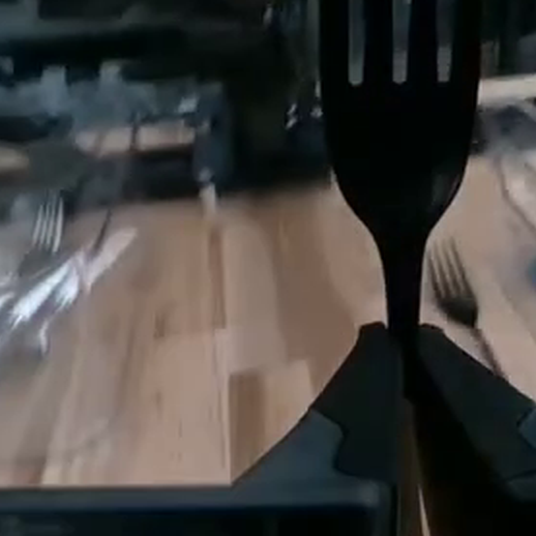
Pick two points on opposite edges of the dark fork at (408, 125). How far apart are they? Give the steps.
Physical size ≈ 2.3 cm
Edges: (326, 123), (473, 127)
Size in pixels = sqrt((473 - 326)^2 + (127 - 123)^2) = 147 px
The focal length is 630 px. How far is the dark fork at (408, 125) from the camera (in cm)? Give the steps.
Distance from the camera = focal length * physical size / size in pixels = 630 * 2.3 / 147 = 9.9 cm
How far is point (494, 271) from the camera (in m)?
0.409
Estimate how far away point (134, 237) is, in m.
0.478
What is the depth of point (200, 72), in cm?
49.6
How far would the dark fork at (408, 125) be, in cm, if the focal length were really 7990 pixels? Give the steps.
Distance from the camera = focal length * physical size / size in pixels = 7990 * 2.3 / 147 = 125.0 cm
